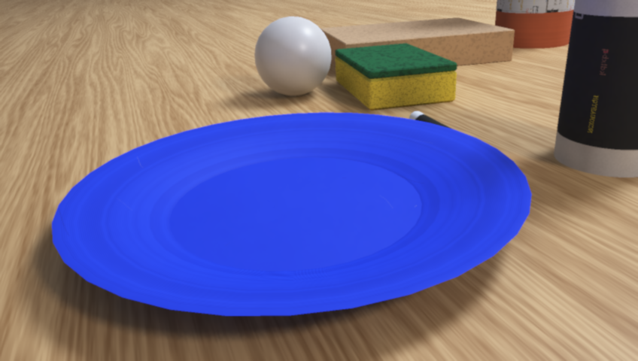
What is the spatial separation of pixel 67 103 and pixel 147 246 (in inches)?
12.96

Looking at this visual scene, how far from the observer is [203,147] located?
0.304 meters

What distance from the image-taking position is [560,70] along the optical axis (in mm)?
497

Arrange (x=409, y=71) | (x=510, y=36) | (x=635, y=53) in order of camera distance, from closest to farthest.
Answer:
(x=635, y=53) < (x=409, y=71) < (x=510, y=36)

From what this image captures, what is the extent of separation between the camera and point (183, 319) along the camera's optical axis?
0.584 feet

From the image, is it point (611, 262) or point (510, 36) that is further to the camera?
point (510, 36)

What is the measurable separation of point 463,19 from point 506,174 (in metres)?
0.449

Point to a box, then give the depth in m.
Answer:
(431, 37), 0.521 m

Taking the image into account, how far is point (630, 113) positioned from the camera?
253 mm

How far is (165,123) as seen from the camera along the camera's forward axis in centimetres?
39.9

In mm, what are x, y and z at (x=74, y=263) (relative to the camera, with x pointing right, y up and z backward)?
(-85, -29, -180)

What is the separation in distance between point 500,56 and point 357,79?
0.680ft

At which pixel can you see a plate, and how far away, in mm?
[291,213], 238 mm

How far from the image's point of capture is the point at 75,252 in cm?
18.9

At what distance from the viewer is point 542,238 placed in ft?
0.704

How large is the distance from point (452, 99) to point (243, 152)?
19.0 cm

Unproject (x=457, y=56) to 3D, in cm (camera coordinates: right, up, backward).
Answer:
(14.4, 12.9, -53.4)

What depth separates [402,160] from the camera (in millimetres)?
283

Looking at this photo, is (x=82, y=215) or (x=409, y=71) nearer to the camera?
(x=82, y=215)
